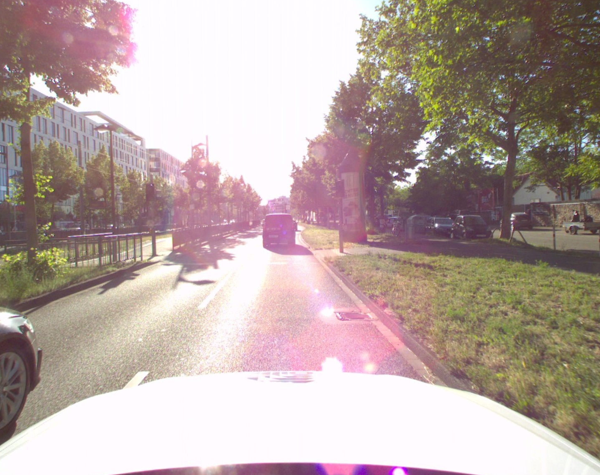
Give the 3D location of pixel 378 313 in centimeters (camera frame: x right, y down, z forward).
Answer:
(119, 115, 637)

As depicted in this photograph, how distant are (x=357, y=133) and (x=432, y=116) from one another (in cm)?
1776

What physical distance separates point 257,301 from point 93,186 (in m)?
34.3

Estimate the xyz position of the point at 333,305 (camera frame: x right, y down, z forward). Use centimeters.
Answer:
(59, 122, 757)

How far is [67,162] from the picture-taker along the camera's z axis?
92.2ft

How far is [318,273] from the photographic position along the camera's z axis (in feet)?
38.3

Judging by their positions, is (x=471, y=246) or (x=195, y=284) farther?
(x=471, y=246)

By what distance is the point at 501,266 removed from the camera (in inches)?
394

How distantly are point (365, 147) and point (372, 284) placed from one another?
19.8 meters

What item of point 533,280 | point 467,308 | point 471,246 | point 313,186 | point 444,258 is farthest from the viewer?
point 313,186

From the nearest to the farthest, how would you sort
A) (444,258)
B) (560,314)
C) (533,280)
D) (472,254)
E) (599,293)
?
(560,314), (599,293), (533,280), (444,258), (472,254)

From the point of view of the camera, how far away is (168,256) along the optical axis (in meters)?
17.6

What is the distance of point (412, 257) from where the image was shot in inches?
524

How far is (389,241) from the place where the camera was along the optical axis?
22.5 meters

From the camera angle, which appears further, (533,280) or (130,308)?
(533,280)

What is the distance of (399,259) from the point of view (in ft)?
42.8

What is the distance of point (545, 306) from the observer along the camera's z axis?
5868 millimetres

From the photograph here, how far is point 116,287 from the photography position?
946 cm

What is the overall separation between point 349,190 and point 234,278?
13.7m

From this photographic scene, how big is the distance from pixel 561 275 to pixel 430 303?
151 inches

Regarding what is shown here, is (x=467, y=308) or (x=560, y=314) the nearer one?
(x=560, y=314)

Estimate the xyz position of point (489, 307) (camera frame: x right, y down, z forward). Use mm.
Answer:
(2796, 1008, 6234)

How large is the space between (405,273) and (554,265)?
4.21 meters
